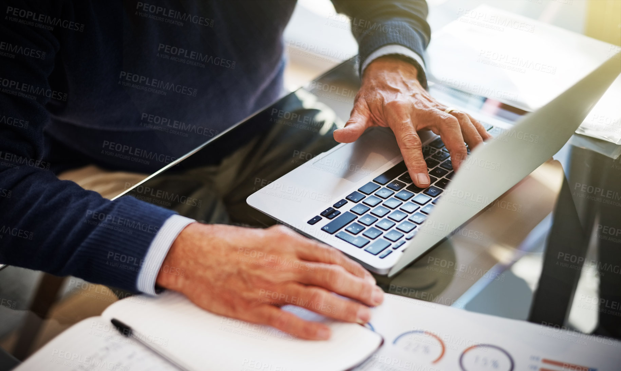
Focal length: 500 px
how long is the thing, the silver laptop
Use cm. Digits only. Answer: 35.6
